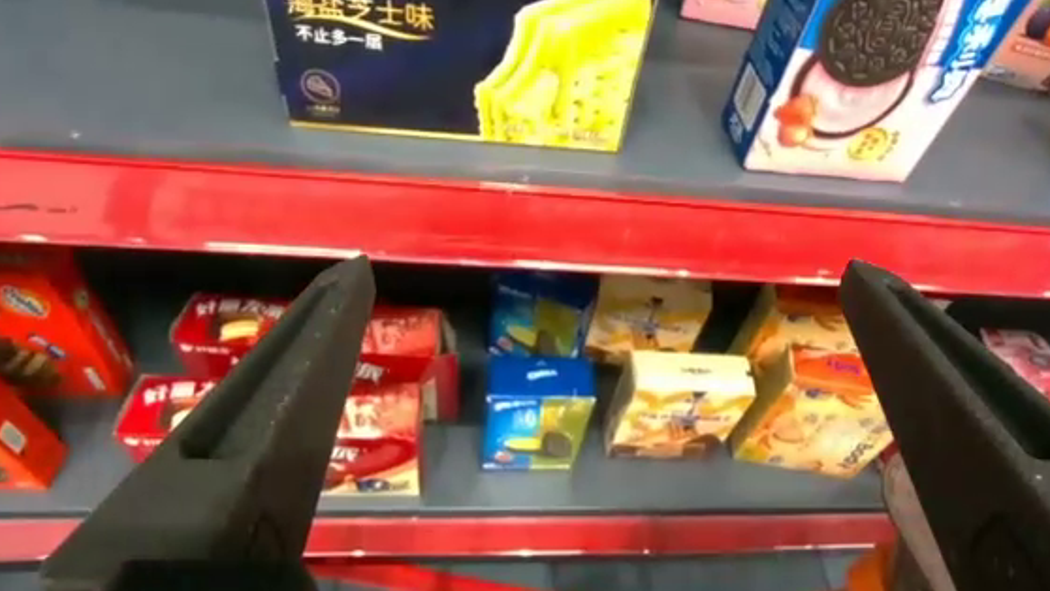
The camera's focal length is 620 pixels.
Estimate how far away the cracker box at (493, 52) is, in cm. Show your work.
Actual size ≈ 14.5 cm
Edge pixels: (277, 52), (642, 52)
Apparent size = 642 - 277 = 365 px
Depth = focal length · actual size / apparent size = 620 · 14.5 / 365 = 24.6 cm
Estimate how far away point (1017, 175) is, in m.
0.337
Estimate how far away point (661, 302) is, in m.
0.607
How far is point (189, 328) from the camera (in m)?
0.506
